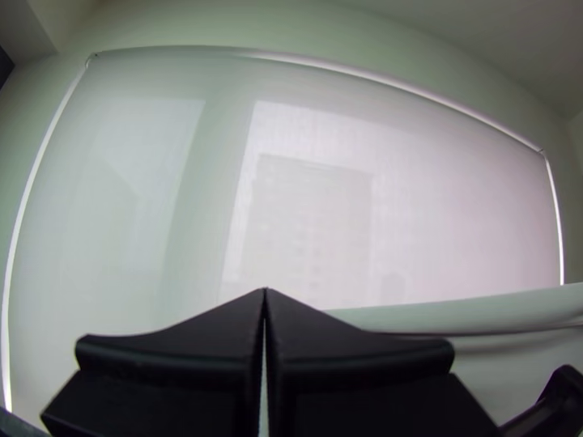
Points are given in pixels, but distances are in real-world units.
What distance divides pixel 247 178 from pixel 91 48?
798 mm

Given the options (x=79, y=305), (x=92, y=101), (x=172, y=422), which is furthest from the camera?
(x=92, y=101)

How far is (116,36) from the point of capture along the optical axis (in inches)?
27.17

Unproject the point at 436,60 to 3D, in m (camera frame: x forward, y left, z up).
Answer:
(0.789, -0.532, 0.564)

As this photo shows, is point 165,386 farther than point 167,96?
No

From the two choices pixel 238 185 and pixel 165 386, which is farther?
pixel 238 185

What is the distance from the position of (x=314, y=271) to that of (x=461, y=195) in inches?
18.52

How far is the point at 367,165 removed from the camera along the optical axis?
26.28 inches

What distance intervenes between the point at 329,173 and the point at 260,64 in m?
0.385

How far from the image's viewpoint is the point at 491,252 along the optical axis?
648 mm

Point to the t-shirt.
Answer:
(511, 324)

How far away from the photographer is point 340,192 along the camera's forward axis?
64.2 cm

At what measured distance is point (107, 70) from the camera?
0.663 m

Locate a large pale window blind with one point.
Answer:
(380, 186)

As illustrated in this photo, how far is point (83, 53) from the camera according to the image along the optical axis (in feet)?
2.176

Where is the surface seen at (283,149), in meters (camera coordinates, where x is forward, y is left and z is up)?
(0.653, 0.017, 0.165)

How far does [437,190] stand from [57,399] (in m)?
0.783

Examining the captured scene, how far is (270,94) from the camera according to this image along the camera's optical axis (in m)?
0.688

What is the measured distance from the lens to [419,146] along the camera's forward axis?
70.2cm
